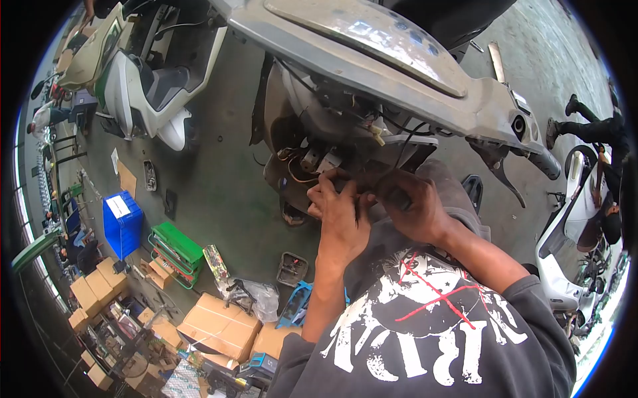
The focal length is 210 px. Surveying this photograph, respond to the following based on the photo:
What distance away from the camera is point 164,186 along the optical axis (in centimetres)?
141.4

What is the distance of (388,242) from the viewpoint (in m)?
0.41

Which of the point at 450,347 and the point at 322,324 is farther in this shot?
the point at 322,324

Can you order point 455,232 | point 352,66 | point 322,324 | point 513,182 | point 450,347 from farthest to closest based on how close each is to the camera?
point 513,182 > point 322,324 > point 455,232 > point 450,347 > point 352,66

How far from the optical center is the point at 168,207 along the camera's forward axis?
4.780ft

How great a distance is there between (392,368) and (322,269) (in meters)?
0.18

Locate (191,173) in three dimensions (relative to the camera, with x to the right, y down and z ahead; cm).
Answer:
(-100.3, -24.4, 133.9)

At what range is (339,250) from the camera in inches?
11.34

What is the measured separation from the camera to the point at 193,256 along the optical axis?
133.4cm

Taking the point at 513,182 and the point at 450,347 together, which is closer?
the point at 450,347

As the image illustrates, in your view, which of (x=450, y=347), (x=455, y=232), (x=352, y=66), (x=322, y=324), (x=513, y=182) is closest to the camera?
(x=352, y=66)

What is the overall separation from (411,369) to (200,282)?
1.97 meters

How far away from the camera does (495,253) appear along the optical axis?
8.77 inches

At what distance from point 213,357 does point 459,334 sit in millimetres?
1906

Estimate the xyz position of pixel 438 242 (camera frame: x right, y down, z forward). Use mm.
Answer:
(169, 53, 260)

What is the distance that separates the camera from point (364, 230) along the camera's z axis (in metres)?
0.29

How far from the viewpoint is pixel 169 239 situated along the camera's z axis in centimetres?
133.4

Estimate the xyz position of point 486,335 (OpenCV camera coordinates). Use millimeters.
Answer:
(167, 133, 124)

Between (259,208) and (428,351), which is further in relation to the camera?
(259,208)

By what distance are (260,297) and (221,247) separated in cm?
49.1

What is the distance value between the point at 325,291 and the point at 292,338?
0.513ft

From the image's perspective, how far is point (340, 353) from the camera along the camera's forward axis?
8.01 inches

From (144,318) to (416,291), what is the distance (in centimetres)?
336.4
